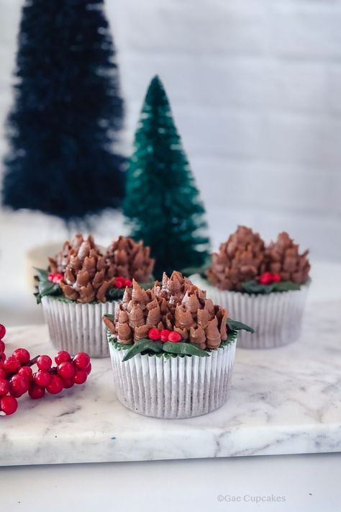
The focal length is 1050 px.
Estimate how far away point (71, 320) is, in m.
0.67
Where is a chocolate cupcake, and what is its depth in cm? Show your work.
Pixel: (171, 349)
Opposite edges: (155, 281), (187, 417)
Size in the image = √((187 - 155)² + (417 - 281)²) = 140 px
Actual size ≈ 7.7 cm
Depth = focal length · actual size / size in the image = 1050 · 7.7 / 140 = 57.8 cm
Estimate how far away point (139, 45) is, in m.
0.89
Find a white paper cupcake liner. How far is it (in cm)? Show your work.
Pixel: (173, 383)
Opposite edges: (115, 384), (230, 380)
Size in the image = √((230 - 115)² + (384 - 380)²) = 115 px
Actual size ≈ 6.4 cm
Depth = focal length · actual size / size in the image = 1050 · 6.4 / 115 = 58.4 cm
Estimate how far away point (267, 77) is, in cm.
88.5
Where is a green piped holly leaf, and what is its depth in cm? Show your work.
Pixel: (268, 287)
Opposite edges: (242, 287), (300, 286)
Size in the image = √((300 - 242)² + (287 - 286)²) = 58 px
Actual size ≈ 3.7 cm
Depth = focal length · actual size / size in the image = 1050 · 3.7 / 58 = 67.0 cm
